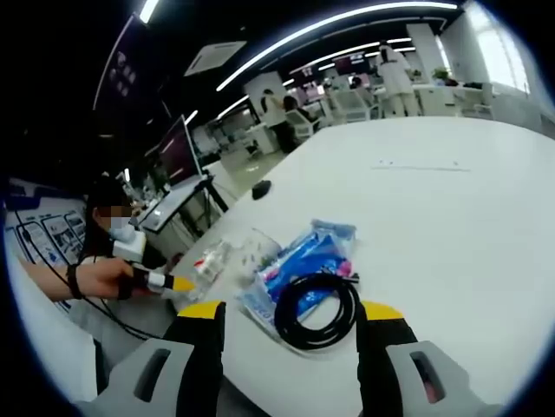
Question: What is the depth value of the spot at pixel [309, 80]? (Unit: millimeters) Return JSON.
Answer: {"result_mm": 2857}

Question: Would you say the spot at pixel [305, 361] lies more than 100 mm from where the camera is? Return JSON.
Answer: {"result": true}

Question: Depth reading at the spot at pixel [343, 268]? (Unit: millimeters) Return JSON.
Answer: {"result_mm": 248}

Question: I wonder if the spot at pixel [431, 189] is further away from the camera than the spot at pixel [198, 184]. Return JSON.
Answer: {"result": false}

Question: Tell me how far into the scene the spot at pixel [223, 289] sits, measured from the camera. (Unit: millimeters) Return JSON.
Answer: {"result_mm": 344}

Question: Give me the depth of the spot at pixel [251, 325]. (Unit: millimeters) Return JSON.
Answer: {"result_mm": 254}

